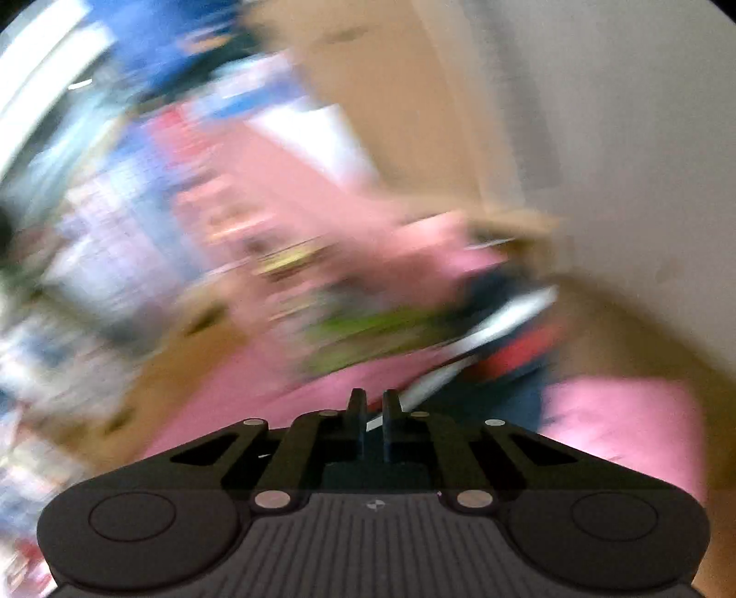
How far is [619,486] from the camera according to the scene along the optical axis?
0.050 meters

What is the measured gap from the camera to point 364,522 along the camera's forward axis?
0.164ft

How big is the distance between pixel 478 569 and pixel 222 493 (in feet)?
0.151

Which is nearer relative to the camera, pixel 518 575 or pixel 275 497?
pixel 518 575

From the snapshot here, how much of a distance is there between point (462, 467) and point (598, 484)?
0.029 meters

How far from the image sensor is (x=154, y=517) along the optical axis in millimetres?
43

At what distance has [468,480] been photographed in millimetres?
62

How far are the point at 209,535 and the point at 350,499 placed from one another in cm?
2.6

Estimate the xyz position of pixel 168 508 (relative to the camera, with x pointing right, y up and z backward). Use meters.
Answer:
(-0.037, -0.035, -0.047)

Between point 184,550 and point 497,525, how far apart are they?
50 mm

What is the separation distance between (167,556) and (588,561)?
0.205 feet

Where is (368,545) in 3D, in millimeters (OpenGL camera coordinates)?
(-1, -35, -44)

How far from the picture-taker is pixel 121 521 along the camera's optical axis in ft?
0.130

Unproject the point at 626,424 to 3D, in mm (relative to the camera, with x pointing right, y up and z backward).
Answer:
(138, -61, -149)

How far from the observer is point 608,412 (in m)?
0.159

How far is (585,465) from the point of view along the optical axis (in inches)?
2.38

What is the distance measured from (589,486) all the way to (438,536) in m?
0.033

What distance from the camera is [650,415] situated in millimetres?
145

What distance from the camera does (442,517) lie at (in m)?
0.051
